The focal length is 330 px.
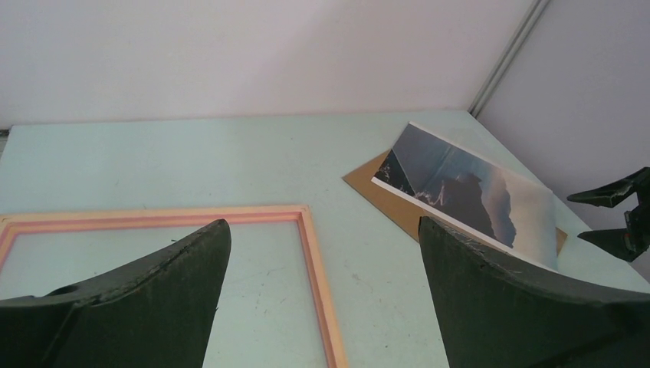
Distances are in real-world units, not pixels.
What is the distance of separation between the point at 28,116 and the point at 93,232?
0.937 feet

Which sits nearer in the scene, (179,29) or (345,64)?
(179,29)

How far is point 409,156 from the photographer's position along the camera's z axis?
2.539 ft

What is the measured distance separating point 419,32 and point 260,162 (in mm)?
472

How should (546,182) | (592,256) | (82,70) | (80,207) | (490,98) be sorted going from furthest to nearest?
(490,98) → (546,182) → (592,256) → (82,70) → (80,207)

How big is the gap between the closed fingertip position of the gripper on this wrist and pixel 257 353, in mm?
339

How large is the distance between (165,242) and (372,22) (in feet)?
1.896

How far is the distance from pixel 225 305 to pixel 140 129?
0.407 m

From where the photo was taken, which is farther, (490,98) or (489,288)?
(490,98)

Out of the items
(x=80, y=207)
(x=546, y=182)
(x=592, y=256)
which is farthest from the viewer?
(x=546, y=182)

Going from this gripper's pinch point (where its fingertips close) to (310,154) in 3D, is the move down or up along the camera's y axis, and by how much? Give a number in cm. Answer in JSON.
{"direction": "up", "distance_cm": 8.3}

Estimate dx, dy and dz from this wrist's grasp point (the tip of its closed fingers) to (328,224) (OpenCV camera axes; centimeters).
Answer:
(0.5, 5.1, 43.2)

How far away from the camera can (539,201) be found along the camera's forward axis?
76.3 cm

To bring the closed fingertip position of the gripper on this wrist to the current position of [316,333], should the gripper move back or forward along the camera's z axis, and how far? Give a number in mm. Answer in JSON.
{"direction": "forward", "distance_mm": 298}

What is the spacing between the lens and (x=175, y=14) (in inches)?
21.39

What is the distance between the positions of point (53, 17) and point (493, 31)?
3.001ft

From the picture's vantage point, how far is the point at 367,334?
1.515 ft

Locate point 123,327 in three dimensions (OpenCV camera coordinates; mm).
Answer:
(-45, 31, 72)

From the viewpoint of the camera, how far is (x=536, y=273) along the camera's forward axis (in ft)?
0.273

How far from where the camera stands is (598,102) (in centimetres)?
74.6

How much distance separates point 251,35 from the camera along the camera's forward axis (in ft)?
2.020

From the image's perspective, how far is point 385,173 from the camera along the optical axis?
707 mm

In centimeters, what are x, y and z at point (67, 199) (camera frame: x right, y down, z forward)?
(-40.0, 2.2, 50.2)

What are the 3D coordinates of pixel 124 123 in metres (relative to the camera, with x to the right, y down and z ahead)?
(-0.397, -0.121, 0.642)

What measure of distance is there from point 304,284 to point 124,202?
0.315m

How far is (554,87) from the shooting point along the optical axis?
2.706ft

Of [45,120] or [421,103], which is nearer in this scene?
[45,120]
